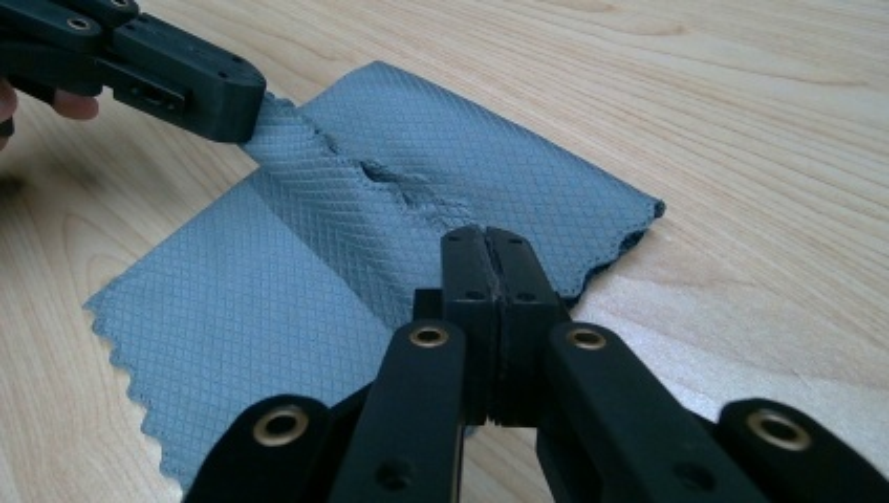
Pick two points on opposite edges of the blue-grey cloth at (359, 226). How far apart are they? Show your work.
Physical size ≈ 15.1 cm
Edges: (114, 347), (541, 138)
Size in pixels = √((541 − 114)² + (347 − 138)²) = 475 px
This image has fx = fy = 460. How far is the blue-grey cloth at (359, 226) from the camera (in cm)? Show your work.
Depth = focal length × physical size / size in pixels = 460 × 15.1 / 475 = 14.6 cm
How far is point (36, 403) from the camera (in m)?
0.139
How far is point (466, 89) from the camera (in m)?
0.187
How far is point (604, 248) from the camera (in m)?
0.119
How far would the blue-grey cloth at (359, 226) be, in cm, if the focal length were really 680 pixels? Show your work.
Depth = focal length × physical size / size in pixels = 680 × 15.1 / 475 = 21.6 cm
